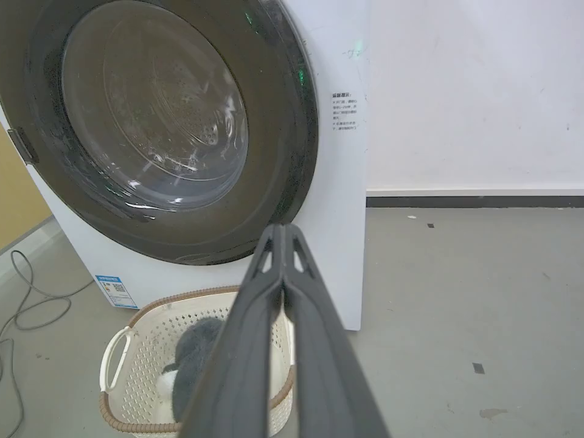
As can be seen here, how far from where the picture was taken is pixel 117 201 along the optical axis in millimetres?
508

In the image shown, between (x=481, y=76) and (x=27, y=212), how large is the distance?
1510mm

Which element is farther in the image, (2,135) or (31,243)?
(31,243)

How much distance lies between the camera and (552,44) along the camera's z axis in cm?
71.5

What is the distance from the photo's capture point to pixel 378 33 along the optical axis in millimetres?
757

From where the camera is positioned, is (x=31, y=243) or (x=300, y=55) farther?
(x=31, y=243)

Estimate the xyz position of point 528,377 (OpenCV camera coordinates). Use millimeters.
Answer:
(429, 288, 542)

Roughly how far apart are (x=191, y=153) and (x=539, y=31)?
862 mm

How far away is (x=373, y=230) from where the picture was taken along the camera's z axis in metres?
0.949

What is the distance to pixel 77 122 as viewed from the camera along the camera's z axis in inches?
18.35

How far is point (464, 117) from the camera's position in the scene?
2.748ft

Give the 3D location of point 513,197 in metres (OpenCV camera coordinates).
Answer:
(0.683, -0.067, 0.934)

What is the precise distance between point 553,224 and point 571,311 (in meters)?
0.339

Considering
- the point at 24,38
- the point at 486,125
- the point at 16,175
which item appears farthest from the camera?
the point at 16,175

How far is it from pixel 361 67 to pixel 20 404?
35.16 inches

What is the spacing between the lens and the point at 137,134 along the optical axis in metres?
0.502

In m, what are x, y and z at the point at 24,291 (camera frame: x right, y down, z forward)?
(-0.842, 0.228, 0.877)

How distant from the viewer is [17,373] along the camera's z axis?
638 millimetres

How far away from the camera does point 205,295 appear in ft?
1.927

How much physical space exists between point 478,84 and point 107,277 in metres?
1.046

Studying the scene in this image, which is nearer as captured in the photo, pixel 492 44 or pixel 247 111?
pixel 247 111

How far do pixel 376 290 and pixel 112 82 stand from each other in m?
0.695

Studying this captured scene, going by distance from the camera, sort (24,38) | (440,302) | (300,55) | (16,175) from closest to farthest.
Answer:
(300,55) → (24,38) → (440,302) → (16,175)
